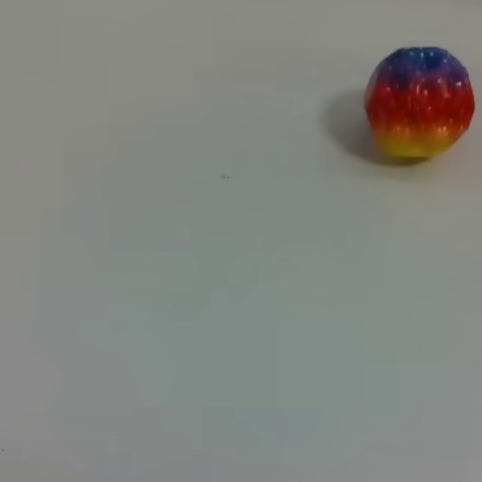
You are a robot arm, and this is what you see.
Q: Does the ball seen at (420,104) measure less than 0.13 m from side to side? True or false?
A: true
Q: How far off is the ball seen at (420,104) from whoever took this picture (meters)?
A: 0.49 m
